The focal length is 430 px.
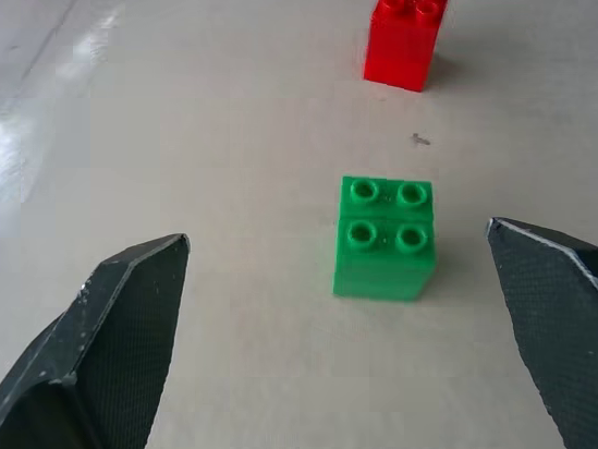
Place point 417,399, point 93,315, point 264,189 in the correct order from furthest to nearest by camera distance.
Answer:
point 264,189, point 417,399, point 93,315

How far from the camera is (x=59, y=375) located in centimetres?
5.7

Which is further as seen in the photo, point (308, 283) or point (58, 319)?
point (308, 283)

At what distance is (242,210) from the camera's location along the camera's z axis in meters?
0.186

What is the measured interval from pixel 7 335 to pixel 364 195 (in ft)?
0.476

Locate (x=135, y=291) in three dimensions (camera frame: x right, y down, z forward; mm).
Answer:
(-28, 11, 72)

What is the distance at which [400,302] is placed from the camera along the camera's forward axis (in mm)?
164

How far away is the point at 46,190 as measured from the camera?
196 millimetres

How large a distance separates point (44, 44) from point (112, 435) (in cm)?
25.2

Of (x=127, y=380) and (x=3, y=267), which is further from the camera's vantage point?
(x=3, y=267)

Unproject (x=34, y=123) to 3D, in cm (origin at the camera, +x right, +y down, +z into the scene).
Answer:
(-13.4, -5.1, 21.5)

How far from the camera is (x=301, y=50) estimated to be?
23.0cm

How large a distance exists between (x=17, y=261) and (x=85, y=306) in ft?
0.468

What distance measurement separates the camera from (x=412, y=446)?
0.142m

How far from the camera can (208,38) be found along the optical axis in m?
0.237

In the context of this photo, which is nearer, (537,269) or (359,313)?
(537,269)

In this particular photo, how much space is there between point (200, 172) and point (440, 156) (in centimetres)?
10.9

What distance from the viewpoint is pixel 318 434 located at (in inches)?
5.75

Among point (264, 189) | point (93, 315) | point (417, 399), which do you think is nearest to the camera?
point (93, 315)

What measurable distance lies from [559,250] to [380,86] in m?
0.160

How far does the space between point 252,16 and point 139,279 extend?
212 millimetres

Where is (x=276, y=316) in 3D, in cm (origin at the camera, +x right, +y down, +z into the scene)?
(-0.9, 3.5, 16.4)

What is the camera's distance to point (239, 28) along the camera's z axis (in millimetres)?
239
